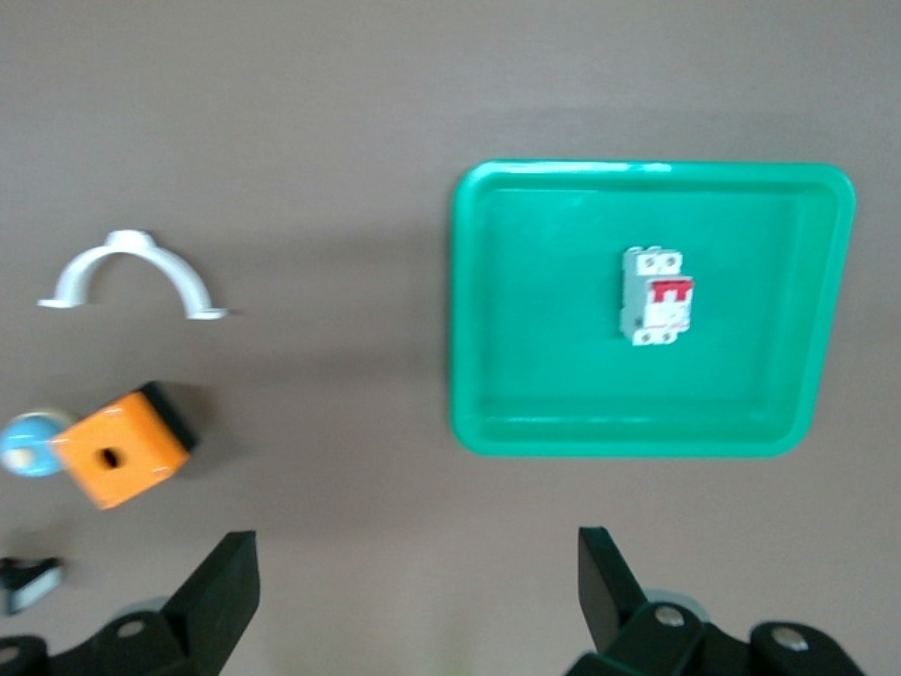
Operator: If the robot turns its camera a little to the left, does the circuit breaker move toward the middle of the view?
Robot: no
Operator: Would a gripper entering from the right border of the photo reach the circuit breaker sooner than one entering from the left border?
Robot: yes
